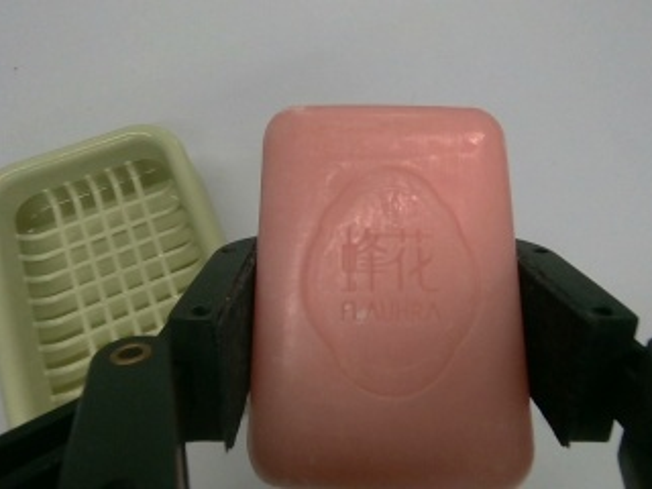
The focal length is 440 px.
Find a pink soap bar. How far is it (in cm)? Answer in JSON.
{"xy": [390, 400], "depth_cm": 7.6}
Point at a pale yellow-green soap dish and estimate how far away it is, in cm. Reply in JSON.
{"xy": [96, 231], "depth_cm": 18.4}
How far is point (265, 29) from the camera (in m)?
0.25
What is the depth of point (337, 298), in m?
0.08
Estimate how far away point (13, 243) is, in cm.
17.3
